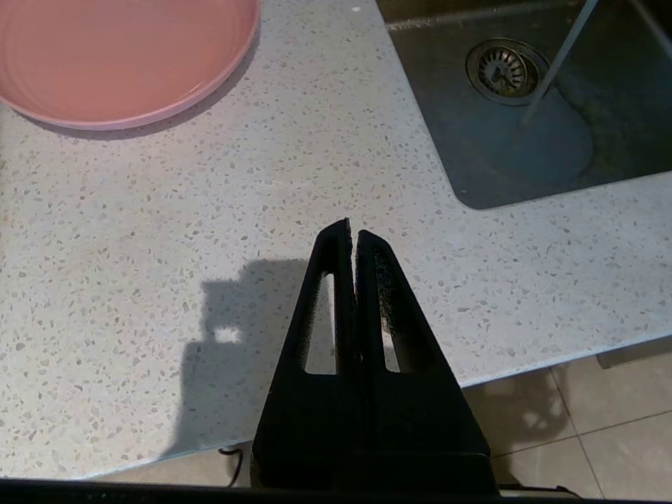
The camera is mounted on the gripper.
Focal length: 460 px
Distance of the surface at (234, 406) from the lens? Tell me briefly.
The distance between the lens and the surface at (234, 406) is 248 millimetres.

Distance of the surface at (671, 319) from the lens? Tell me briefly.
The distance between the lens and the surface at (671, 319) is 292 millimetres.

Distance of the surface at (455, 97) from the lens? Tell me briefly.
The distance between the lens and the surface at (455, 97) is 639 millimetres.

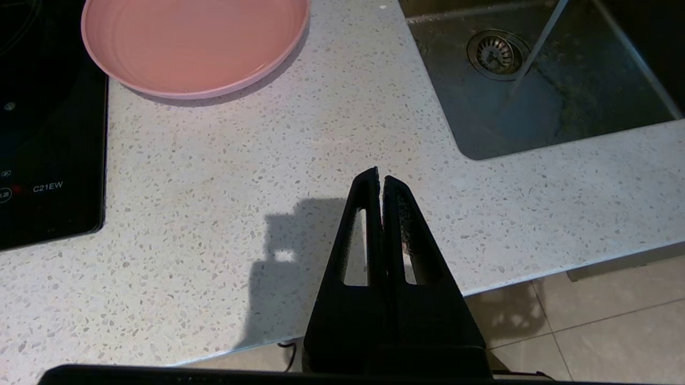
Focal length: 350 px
Distance of the surface at (495, 322) from the lens? Tell me briefly.
The distance between the lens and the surface at (495, 322) is 1008 millimetres.

Distance of the surface at (652, 104) from the lens? Tell me briefly.
The distance between the lens and the surface at (652, 104) is 577 millimetres.

Distance of the surface at (95, 108) from the lens? Tell me briefly.
The distance between the lens and the surface at (95, 108) is 308 millimetres.

